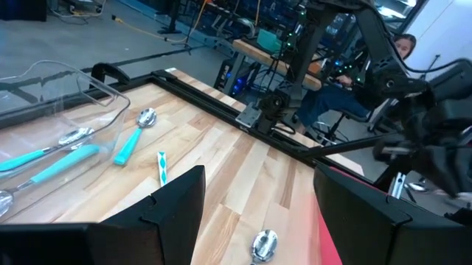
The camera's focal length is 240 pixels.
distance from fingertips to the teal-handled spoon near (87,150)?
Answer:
379 mm.
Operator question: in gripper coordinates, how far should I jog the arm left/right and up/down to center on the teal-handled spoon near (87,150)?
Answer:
Left 258 mm, down 101 mm.
